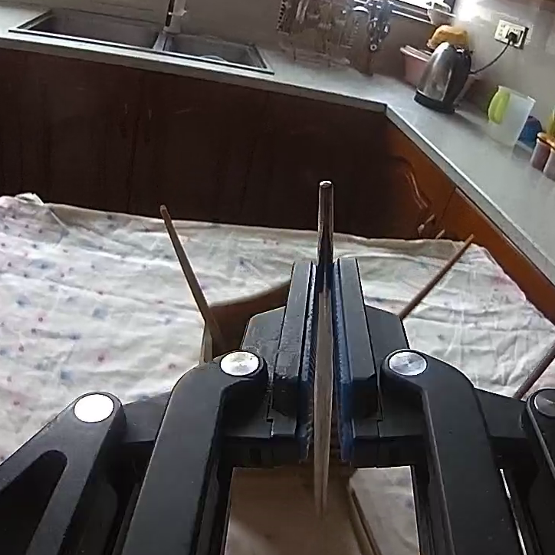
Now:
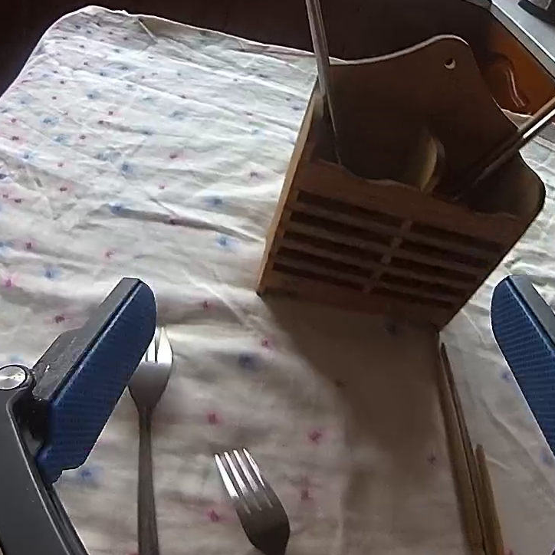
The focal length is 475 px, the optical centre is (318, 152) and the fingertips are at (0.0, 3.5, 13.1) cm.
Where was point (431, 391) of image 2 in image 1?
[347, 530]
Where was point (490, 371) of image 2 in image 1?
[397, 503]
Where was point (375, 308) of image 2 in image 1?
[289, 472]
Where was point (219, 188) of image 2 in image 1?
[145, 384]
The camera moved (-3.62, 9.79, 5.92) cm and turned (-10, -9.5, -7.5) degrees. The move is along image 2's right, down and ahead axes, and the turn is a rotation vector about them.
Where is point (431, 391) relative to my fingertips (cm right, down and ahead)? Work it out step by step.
Same point in image 1: (347, 530)
Lens distortion: too large to triangulate
Depth by eye ≈ 28.1 cm
Right of the camera ≈ 7.5 cm
Down from the camera ≈ 15.9 cm
Offset = (right, down, depth) − fingertips = (7.5, 15.9, 28.1) − (0.0, 3.5, 13.1) = (7.5, 12.4, 15.0) cm
Is that point where the fingertips would close? no
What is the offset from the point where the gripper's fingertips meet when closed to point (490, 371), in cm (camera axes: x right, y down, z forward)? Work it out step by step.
Same point in image 1: (397, 503)
Lens distortion: too large to triangulate
Depth by eye ≈ 30.6 cm
Right of the camera ≈ 12.6 cm
Down from the camera ≈ 16.1 cm
Offset = (right, down, depth) − fingertips = (12.6, 16.1, 30.6) − (0.0, 3.5, 13.1) = (12.6, 12.6, 17.5) cm
Is that point where the fingertips would close? no
